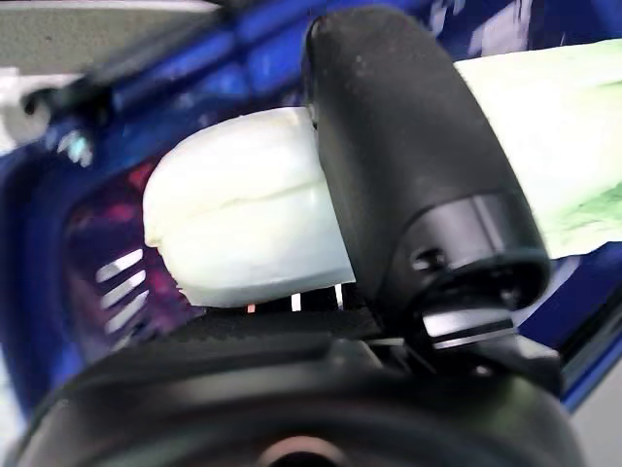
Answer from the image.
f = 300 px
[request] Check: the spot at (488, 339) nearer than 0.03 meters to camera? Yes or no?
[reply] No
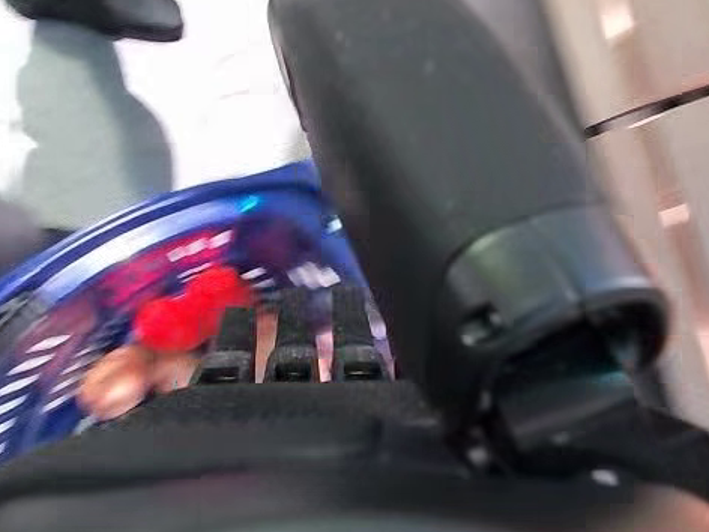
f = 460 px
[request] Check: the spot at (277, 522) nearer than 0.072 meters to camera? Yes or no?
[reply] Yes
